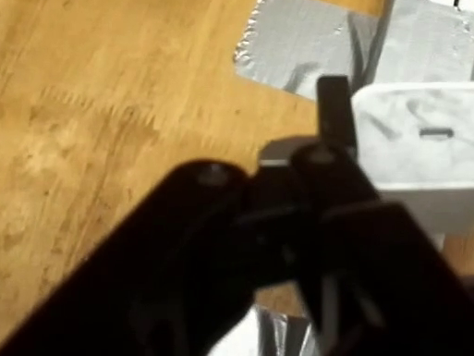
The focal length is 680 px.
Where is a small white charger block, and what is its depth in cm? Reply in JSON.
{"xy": [436, 163], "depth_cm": 15.9}
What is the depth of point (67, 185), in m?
0.286
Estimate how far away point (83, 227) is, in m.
0.279
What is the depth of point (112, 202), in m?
0.283
